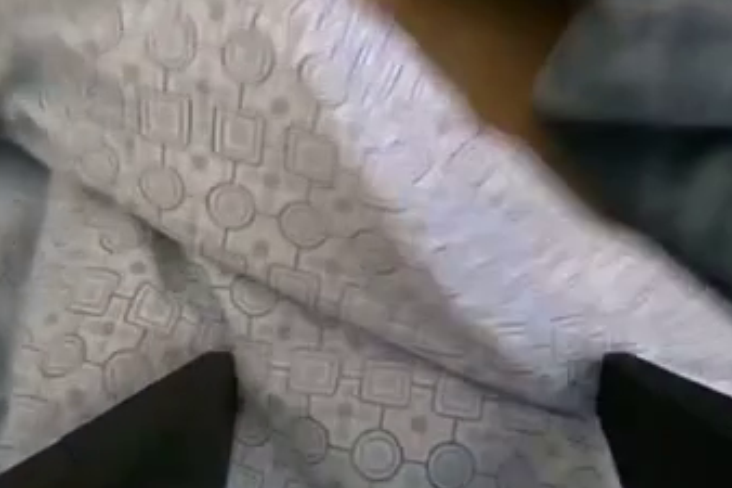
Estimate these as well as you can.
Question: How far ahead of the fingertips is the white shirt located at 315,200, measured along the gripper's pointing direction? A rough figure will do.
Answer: Around 12 millimetres to go.

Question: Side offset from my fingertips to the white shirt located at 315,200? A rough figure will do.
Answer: Something like 18 millimetres to the left.

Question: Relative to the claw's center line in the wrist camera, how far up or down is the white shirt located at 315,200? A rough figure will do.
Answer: 26 millimetres up relative to the gripper axis.

